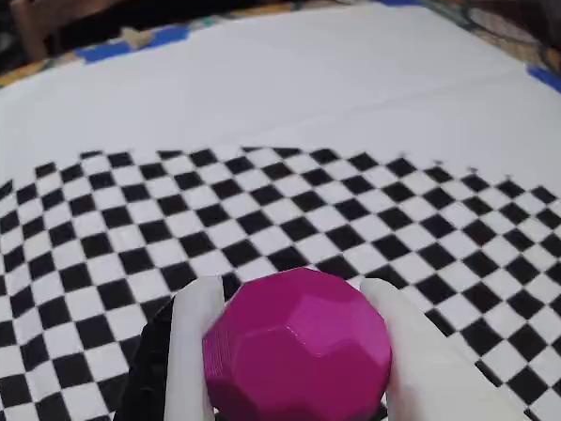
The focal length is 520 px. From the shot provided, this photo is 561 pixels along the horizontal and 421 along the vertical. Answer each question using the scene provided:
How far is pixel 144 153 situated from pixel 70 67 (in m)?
0.221

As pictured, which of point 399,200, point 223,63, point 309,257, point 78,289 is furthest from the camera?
point 223,63

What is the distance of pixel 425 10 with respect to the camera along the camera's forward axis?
26.63 inches

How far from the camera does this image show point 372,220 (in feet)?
1.062

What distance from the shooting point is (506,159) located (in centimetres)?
38.0

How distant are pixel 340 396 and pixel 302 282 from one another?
22mm

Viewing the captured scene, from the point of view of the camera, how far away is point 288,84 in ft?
1.531

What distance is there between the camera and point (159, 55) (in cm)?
52.0

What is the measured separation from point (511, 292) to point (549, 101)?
0.964ft

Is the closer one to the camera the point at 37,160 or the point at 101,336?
the point at 101,336

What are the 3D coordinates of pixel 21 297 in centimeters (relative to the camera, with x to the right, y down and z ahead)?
(-15.8, 5.2, 26.7)

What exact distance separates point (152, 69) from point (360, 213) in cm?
28.8

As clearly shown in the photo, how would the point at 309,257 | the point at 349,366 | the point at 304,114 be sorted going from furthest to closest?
the point at 304,114
the point at 309,257
the point at 349,366

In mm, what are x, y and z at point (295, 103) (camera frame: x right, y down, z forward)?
(12, -92, 439)

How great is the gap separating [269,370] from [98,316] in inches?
8.11

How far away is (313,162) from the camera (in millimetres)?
373

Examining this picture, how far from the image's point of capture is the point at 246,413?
0.082 meters

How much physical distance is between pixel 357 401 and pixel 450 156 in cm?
32.9

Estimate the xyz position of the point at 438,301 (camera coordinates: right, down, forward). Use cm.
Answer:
(8.6, 5.0, 27.0)

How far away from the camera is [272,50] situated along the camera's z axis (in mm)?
530

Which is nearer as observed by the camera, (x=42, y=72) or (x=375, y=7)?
(x=42, y=72)

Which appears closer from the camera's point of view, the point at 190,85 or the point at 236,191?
the point at 236,191

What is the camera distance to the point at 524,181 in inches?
14.05
